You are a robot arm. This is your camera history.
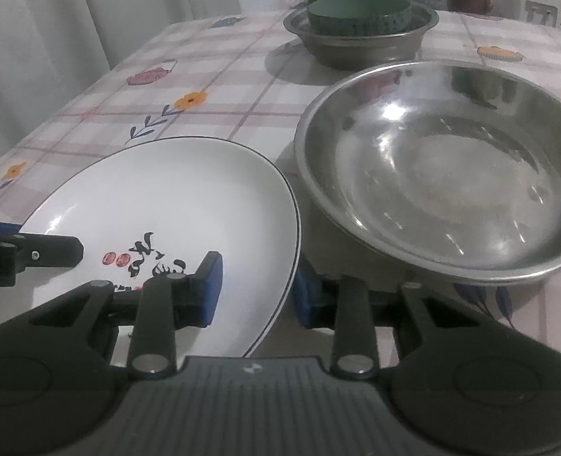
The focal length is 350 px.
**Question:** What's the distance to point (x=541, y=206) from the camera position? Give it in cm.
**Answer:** 17.2 cm, roughly.

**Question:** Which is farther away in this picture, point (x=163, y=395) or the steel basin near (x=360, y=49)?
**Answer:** The steel basin near (x=360, y=49), I'd say.

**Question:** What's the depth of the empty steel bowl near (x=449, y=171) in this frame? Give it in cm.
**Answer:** Around 20.5 cm.

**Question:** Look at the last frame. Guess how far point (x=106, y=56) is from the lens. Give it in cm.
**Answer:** Estimated at 123.1 cm.

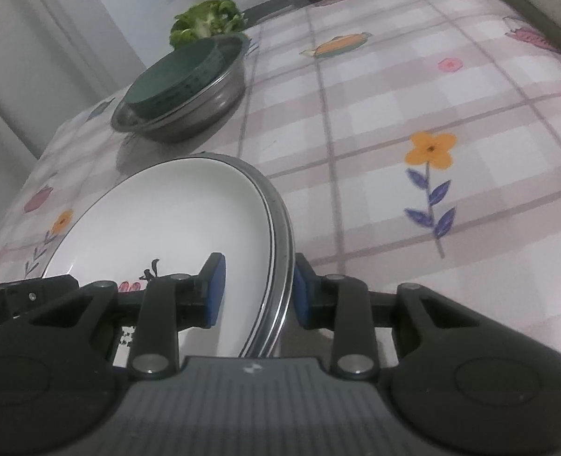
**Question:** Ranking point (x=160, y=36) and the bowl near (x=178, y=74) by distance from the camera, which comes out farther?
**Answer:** That would be point (x=160, y=36).

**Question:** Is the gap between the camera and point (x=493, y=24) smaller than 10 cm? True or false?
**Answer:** False.

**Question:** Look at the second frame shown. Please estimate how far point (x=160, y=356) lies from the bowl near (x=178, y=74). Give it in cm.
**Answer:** ~29.8 cm

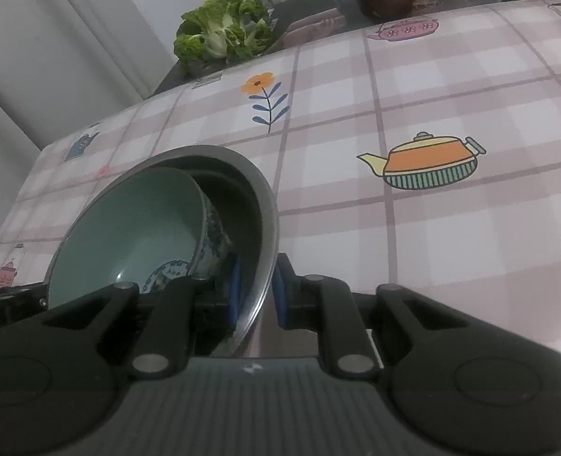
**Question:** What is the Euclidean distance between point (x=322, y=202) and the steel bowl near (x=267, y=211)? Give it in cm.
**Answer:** Around 7.6 cm, point to point.

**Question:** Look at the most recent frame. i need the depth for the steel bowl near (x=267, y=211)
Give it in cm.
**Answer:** The steel bowl near (x=267, y=211) sits about 14.3 cm away.

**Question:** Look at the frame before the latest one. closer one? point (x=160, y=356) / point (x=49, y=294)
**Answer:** Point (x=160, y=356) sits closer.

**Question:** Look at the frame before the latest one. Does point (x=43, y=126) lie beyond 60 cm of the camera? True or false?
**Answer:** True.

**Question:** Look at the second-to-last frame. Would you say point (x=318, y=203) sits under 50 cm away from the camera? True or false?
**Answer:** True.

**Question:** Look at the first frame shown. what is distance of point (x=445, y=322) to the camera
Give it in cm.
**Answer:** Depth: 7.7 cm.

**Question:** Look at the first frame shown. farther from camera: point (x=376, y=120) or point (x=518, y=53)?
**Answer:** My answer is point (x=518, y=53).

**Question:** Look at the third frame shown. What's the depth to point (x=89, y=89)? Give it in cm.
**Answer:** 136.5 cm or so.

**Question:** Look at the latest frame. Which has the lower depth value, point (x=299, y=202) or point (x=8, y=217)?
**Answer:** It's point (x=299, y=202).

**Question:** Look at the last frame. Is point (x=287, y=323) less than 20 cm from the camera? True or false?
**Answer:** True.

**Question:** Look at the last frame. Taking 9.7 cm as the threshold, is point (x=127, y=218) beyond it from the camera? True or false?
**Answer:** True.

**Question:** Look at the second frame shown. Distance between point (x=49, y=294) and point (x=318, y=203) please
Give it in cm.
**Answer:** Just about 16.6 cm.

